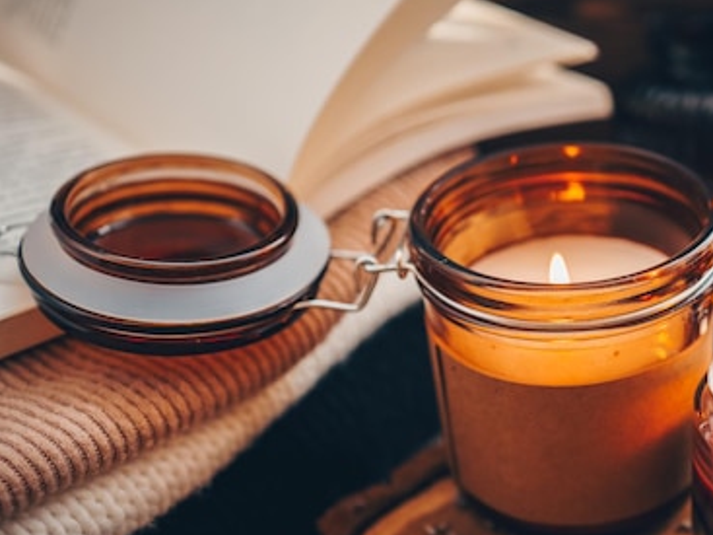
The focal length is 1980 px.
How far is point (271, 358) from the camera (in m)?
0.570
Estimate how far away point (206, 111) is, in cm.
62.8
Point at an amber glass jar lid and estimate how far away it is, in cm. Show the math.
Position in the image: (171, 255)
Edges: (20, 259), (327, 251)
Apparent span = sqrt((327 - 20)^2 + (259 - 251)^2) = 307 px
Physical span ≈ 8.5 cm
Distance from the camera = focal length * physical span / apparent span = 1980 * 8.5 / 307 = 54.8 cm
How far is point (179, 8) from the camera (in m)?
0.645
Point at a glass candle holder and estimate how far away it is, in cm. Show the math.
Position in the image: (576, 331)
Edges: (572, 144), (572, 530)
Apparent span = 530 - 144 = 386 px
Physical span ≈ 10.8 cm
Distance from the camera = focal length * physical span / apparent span = 1980 * 10.8 / 386 = 55.4 cm
